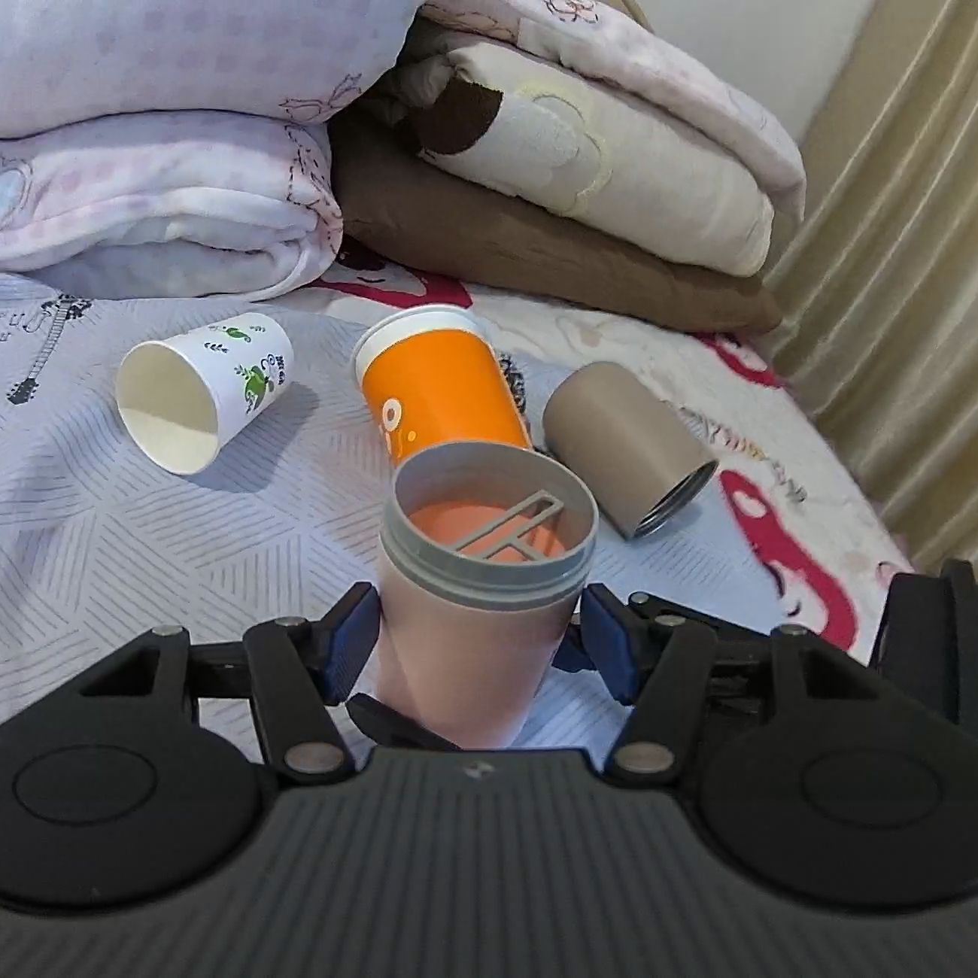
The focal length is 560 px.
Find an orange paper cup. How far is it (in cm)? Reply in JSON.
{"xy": [439, 392], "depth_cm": 27.7}
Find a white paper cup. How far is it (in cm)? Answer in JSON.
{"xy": [206, 392], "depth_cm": 22.2}
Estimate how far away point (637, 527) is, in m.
0.324
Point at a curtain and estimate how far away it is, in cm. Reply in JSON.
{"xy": [936, 264], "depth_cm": 75.9}
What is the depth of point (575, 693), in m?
0.254
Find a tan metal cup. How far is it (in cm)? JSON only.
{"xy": [627, 444], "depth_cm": 32.7}
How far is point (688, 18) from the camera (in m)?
0.771
